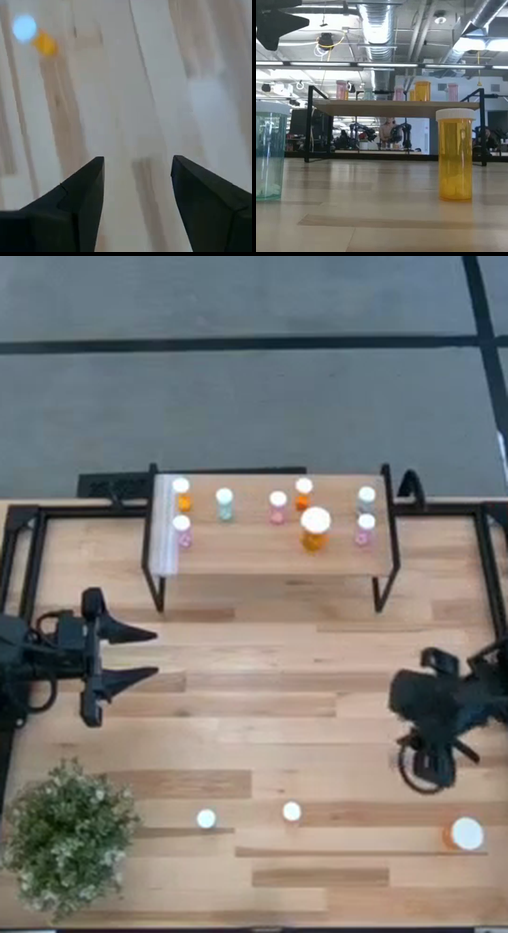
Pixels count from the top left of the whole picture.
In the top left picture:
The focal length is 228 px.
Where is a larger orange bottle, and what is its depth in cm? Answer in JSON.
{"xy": [34, 35], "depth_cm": 23.8}
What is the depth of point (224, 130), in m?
0.256
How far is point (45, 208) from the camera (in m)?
0.058
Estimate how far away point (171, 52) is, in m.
0.269
